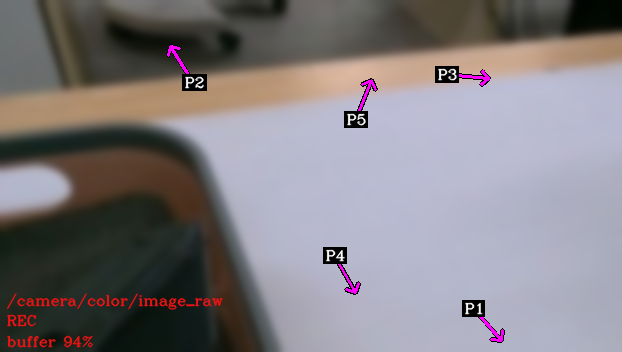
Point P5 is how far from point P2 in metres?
1.46 m.

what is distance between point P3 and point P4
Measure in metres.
0.28 m.

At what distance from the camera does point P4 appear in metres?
0.29 m.

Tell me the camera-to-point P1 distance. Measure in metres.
0.27 m.

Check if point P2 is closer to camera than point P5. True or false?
False.

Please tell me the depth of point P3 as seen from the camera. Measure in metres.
0.49 m.

